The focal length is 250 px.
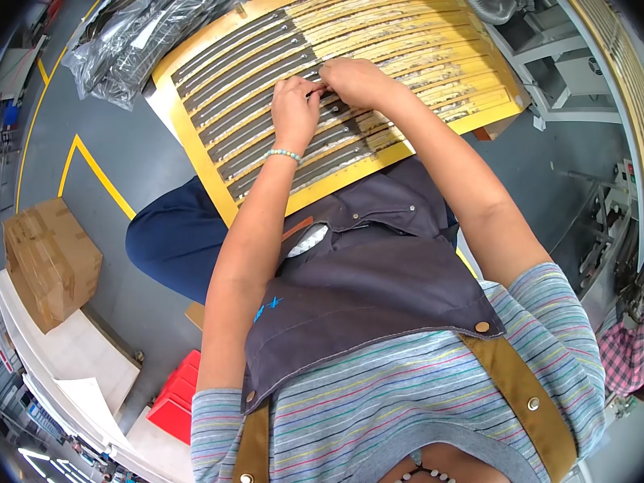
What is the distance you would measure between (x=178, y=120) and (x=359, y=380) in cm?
50.8

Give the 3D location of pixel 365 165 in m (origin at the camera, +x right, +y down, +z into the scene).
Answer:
(0.075, -0.134, 0.421)

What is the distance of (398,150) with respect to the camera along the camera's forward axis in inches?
16.25

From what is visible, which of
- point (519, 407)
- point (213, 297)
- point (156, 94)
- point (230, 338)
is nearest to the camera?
point (519, 407)

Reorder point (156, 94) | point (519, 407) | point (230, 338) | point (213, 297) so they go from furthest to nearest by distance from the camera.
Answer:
point (156, 94) > point (213, 297) > point (230, 338) > point (519, 407)

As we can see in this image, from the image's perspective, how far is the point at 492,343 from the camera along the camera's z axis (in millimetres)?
149

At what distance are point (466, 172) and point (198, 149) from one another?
0.443m

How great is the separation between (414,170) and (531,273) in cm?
29.3

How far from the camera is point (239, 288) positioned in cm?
27.1

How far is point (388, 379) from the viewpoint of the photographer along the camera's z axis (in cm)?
16.5

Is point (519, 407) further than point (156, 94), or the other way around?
point (156, 94)

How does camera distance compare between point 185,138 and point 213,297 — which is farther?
point 185,138

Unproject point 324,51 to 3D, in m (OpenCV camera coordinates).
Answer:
(0.004, -0.348, 0.355)

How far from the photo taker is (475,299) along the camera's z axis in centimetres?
18.0

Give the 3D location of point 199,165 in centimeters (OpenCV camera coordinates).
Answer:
(-23.1, -14.5, 41.0)

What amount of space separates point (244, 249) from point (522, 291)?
316mm

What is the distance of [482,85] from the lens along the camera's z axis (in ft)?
1.164

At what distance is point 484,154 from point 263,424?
4.373 feet

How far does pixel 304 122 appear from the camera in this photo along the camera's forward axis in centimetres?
33.7

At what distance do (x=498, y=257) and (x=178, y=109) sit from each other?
0.575 metres

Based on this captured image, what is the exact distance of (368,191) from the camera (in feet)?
1.409

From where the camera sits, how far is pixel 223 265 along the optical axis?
283mm
